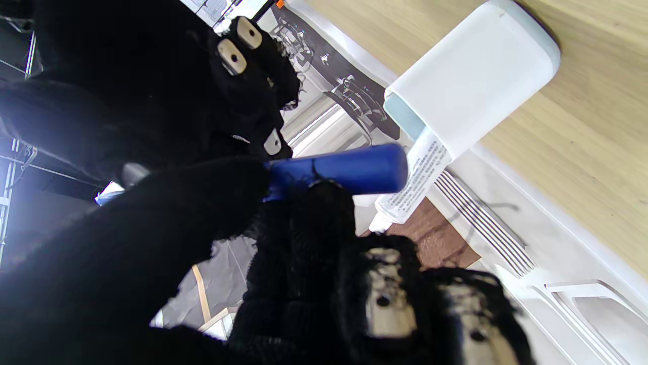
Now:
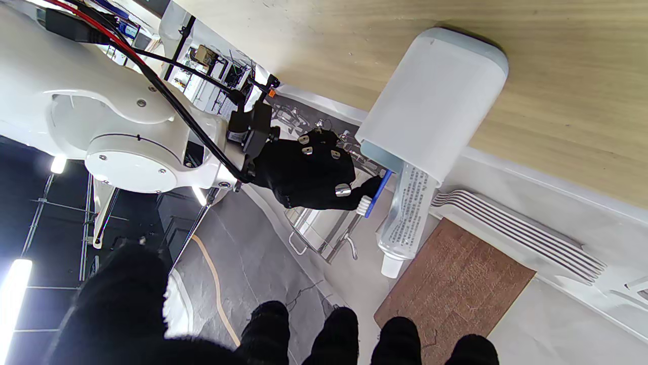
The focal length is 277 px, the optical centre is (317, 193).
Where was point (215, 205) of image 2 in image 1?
hidden
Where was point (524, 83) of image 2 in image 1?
[560, 90]
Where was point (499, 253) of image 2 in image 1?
[455, 233]
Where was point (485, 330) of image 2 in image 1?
hidden
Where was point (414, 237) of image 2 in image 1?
[412, 205]
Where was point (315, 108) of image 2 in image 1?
[324, 39]
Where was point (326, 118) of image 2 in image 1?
[333, 54]
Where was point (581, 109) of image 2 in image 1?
[594, 131]
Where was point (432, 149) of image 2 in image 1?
[460, 126]
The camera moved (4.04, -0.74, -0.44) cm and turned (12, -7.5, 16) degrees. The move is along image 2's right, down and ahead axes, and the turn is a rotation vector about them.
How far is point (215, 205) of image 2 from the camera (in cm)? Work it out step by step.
In image 1: hidden, so can't triangulate
Depth by eye ≈ 115.1 cm
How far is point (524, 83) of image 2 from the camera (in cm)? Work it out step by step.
In image 1: (560, 90)
Lens distortion: small
With the camera's turn undone = (560, 90) rotated by (-12, 7.5, -16) degrees = (574, 74)
Parallax in x = 574 − 524 = 50 px
Pixels from centre = 574 − 317 = 257 px
Depth = (focal length × move right − pixels from centre × move ahead) / parallax = (277 × 4.04 − 257 × (-0.44)) / 50 = (1119.08 − (-113.08)) / 50 = 1232.16 / 50 = 24.6 cm
